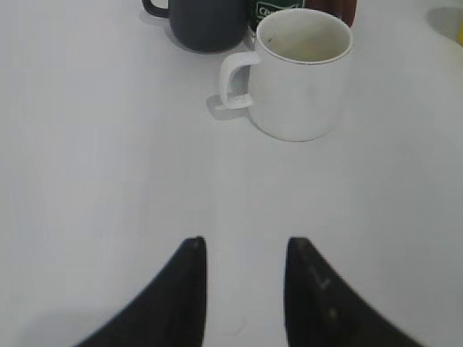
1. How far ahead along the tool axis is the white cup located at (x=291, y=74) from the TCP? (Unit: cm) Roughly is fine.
25 cm
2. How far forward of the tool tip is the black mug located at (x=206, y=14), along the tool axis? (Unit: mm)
367 mm
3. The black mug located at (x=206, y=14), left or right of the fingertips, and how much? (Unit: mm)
left: 35 mm
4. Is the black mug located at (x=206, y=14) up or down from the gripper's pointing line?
up
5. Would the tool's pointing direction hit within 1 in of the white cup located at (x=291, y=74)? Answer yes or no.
no
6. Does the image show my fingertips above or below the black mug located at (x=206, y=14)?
below
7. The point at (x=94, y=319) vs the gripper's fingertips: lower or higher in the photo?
lower
